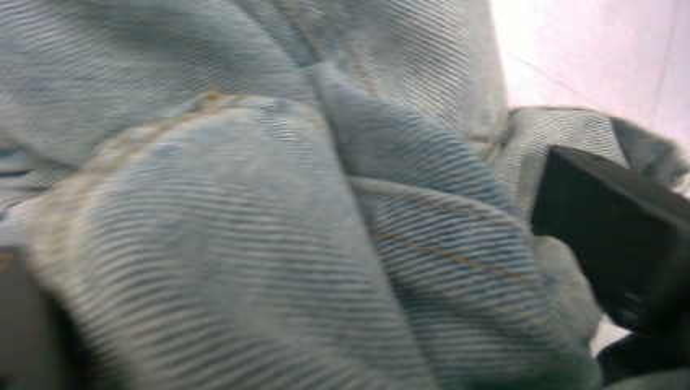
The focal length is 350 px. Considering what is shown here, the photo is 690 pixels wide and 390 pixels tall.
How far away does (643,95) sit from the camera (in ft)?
0.584

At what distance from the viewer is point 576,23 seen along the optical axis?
183 mm

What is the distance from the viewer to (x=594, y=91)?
0.172 meters

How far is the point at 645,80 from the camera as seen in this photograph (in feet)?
0.595

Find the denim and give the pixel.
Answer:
(267, 212)

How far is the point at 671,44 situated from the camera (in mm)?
193

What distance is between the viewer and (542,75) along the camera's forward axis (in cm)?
16.8

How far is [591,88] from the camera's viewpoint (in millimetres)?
172

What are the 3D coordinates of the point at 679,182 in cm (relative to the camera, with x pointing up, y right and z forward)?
(0.4, 10.9, 11.5)

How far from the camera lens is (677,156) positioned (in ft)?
0.379

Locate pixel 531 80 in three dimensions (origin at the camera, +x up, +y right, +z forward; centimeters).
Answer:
(5.4, 8.8, 16.6)
